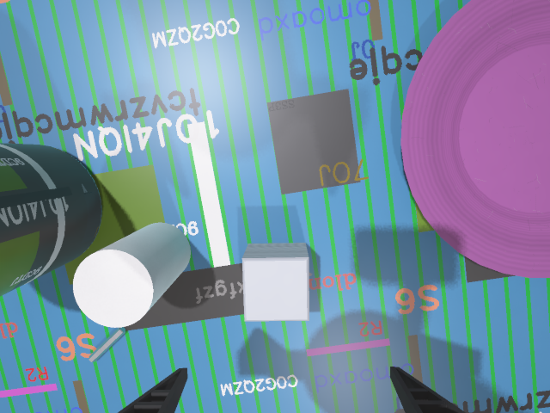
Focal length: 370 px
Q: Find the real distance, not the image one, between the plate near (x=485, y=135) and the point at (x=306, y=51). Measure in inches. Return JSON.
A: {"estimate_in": 4.4}
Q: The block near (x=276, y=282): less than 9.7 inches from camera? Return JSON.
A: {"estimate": true}
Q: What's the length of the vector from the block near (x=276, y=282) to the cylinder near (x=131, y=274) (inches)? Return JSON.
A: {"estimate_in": 2.8}
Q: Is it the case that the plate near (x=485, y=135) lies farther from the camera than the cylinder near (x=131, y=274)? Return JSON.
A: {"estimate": true}
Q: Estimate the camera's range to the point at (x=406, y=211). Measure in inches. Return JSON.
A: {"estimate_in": 8.7}
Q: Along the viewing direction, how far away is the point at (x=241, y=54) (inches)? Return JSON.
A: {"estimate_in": 8.3}
